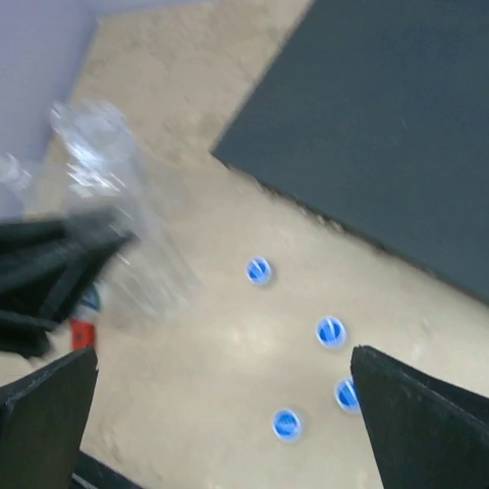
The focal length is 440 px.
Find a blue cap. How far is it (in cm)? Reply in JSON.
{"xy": [284, 422], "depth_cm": 44.7}
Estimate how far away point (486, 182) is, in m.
0.394
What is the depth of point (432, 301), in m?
0.426
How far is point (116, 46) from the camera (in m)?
0.796
